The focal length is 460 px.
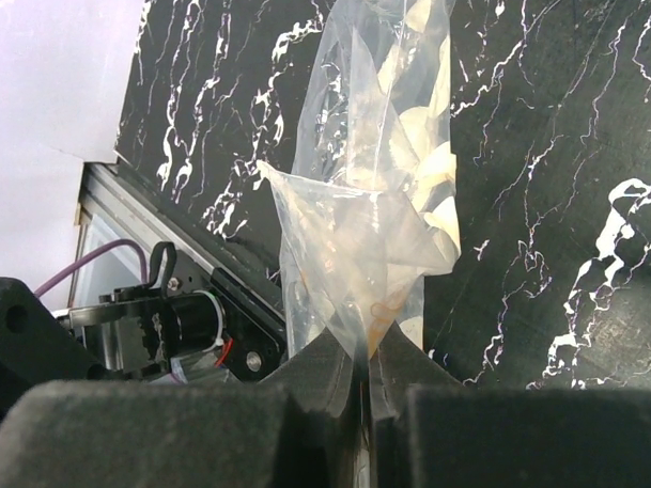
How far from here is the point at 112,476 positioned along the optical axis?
1.21 inches

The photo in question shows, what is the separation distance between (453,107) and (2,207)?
0.59 meters

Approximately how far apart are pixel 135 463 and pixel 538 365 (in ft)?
1.03

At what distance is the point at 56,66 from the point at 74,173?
0.15m

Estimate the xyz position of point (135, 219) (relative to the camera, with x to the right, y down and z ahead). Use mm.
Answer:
(-243, -32, 620)

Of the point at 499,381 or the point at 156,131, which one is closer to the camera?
the point at 499,381

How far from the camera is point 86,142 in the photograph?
653mm

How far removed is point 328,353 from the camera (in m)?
0.10

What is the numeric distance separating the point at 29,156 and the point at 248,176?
331mm

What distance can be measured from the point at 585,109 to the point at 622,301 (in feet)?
0.39

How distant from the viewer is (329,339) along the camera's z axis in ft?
0.34

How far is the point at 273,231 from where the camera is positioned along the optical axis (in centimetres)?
45.4

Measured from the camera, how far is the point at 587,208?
0.897ft

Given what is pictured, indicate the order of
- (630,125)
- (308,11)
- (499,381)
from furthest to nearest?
(308,11), (499,381), (630,125)

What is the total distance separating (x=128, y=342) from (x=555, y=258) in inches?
13.26

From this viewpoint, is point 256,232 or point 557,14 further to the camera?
point 256,232

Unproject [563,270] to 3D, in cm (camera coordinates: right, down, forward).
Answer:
(15.3, 1.7, 28.4)

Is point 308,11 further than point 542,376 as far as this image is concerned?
Yes

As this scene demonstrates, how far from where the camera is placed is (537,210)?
293 millimetres

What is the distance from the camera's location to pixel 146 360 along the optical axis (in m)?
0.41

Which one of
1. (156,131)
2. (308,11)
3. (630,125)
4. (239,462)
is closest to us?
(239,462)

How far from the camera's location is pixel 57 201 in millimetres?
672

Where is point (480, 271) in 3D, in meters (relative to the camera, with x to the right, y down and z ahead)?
(0.110, 0.020, 0.321)
